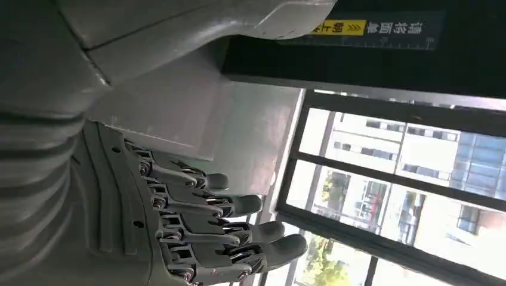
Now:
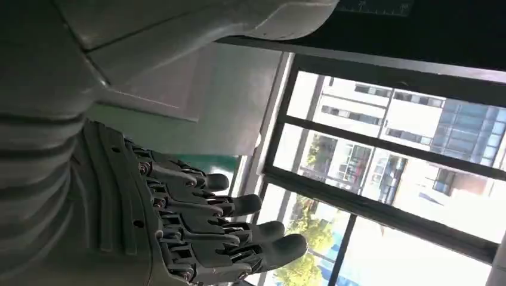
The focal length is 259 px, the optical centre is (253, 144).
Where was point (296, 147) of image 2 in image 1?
[309, 184]
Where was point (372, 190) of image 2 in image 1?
[391, 229]
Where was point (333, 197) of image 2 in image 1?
[349, 236]
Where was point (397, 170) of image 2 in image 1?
[415, 207]
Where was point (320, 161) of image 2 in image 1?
[333, 198]
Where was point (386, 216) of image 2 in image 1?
[408, 258]
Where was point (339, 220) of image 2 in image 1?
[357, 262]
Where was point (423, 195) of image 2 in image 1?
[449, 235]
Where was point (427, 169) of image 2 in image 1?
[449, 206]
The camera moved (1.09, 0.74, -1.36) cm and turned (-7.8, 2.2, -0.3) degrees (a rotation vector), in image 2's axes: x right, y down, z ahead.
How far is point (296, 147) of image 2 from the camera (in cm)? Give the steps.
Match in image 1: (309, 184)
Lens distortion: small
Without the rotation = (309, 184) rotated by (7.8, -2.2, 0.3) degrees = (298, 149)
Disparity in x = 298 − 296 = 2 px, too small to triangulate
Depth ≈ 253.8 cm
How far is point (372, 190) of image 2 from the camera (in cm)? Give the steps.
Match in image 1: (391, 229)
Lens distortion: small
Without the rotation = (391, 229) rotated by (7.8, -2.2, 0.3) degrees = (374, 191)
Disparity in x = 374 − 372 = 2 px, too small to triangulate
Depth ≈ 228.8 cm
